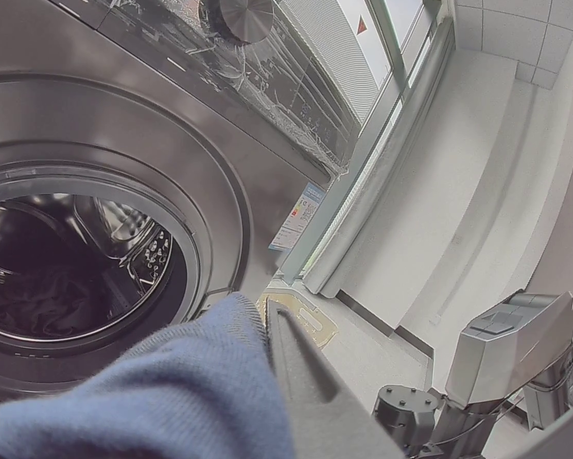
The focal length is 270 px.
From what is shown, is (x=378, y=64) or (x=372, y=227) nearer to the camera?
(x=378, y=64)

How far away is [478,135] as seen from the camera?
6.972 ft

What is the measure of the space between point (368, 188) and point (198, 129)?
203.4 centimetres

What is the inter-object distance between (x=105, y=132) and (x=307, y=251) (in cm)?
205.5

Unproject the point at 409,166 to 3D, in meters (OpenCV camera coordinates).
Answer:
(1.139, -0.529, 2.324)

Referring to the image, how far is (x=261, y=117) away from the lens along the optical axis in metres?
0.24

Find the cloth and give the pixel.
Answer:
(170,395)

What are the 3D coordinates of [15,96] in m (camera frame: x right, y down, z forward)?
(-0.170, -0.073, 0.101)

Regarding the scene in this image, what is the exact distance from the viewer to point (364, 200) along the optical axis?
211.5 centimetres

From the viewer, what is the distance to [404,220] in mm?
2313

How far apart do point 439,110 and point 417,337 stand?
7.082ft

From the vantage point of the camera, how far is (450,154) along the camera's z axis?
2.21 meters

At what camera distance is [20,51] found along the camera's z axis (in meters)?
0.09

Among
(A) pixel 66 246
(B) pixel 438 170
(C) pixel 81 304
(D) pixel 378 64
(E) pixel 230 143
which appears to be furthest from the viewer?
(B) pixel 438 170

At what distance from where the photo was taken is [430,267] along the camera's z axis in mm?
2216

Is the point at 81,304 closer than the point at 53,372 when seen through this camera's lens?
No

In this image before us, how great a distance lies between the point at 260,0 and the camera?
0.534 ft

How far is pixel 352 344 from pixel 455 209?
139.4cm
